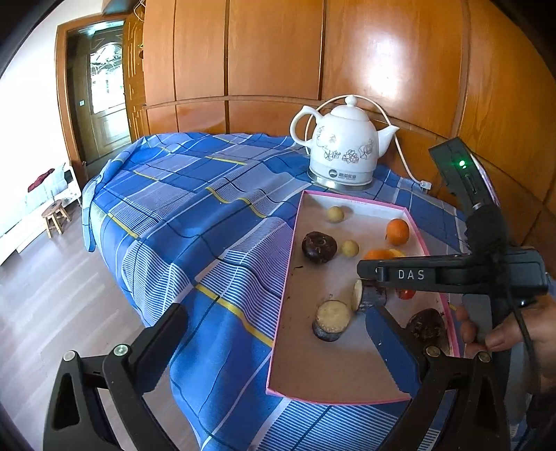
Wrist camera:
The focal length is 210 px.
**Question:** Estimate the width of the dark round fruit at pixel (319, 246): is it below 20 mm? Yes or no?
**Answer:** no

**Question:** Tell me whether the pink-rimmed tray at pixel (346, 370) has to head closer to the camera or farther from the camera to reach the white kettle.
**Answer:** farther

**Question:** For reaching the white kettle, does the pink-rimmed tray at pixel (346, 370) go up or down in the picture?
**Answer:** up

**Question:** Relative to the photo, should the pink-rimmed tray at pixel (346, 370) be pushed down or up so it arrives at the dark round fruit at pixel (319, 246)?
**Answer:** up

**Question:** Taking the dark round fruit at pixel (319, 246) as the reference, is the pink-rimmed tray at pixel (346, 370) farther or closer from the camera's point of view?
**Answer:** closer

